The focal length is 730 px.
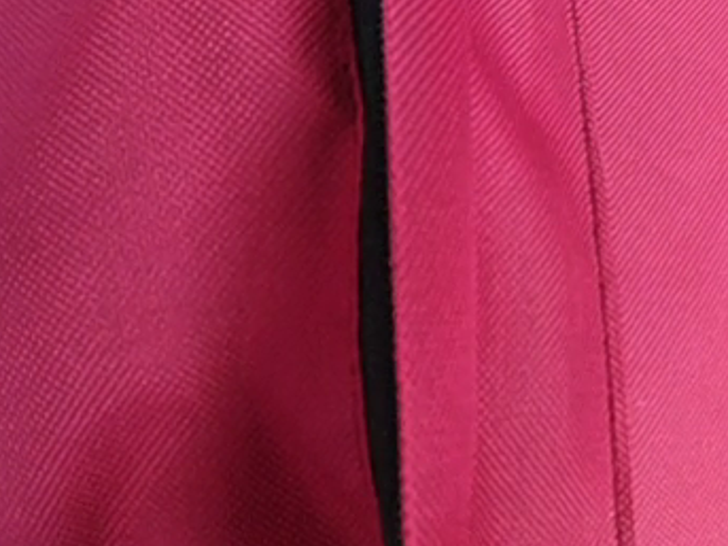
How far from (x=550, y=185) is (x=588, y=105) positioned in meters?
0.022

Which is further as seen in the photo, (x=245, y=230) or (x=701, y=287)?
(x=701, y=287)

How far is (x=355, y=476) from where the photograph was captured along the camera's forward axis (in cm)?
10.7

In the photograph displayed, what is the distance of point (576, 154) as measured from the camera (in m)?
0.133

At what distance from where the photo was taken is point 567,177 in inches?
5.14

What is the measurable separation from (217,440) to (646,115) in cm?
10.3

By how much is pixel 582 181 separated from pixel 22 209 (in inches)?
3.89

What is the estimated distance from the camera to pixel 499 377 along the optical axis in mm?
113

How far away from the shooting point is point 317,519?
4.17 inches

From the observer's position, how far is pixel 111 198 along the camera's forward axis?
10.4cm

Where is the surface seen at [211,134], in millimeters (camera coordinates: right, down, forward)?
(-23, -20, 104)

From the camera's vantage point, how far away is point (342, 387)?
0.351 ft

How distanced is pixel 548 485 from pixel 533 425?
10mm

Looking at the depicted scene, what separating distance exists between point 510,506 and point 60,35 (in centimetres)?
10.6

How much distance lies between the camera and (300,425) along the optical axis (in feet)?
0.346

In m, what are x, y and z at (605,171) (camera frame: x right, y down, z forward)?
(0.047, -0.019, 0.135)

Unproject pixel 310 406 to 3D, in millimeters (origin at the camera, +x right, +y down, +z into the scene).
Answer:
(-8, 20, 106)

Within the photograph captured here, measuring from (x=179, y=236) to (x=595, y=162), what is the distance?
0.262 feet

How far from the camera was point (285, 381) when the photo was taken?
0.344 ft

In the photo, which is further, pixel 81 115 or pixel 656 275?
pixel 656 275

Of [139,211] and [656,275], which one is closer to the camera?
[139,211]
